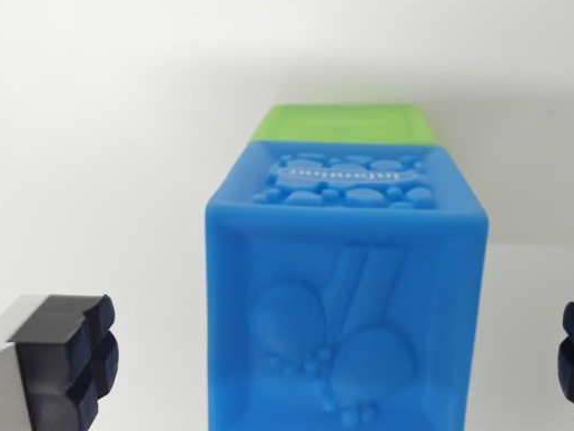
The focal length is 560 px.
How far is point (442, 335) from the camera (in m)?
0.114
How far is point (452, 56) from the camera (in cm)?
20.4
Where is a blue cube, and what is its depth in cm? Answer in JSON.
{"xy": [347, 246], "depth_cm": 11.0}
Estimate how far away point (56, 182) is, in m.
0.219
